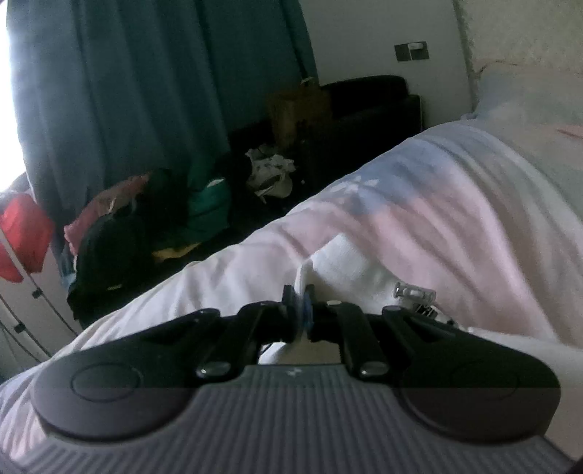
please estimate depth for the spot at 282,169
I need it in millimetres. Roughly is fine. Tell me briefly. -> 843 millimetres from the camera.
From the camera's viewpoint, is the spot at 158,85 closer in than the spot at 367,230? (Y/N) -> N
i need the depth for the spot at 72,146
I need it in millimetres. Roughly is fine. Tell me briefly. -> About 758 millimetres from the camera.
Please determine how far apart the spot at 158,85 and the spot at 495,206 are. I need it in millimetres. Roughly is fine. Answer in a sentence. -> I get 1156 millimetres.
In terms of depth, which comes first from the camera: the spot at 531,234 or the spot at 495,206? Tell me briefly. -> Going with the spot at 531,234.
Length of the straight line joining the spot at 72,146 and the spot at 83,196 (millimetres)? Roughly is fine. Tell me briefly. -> roughly 212 millimetres
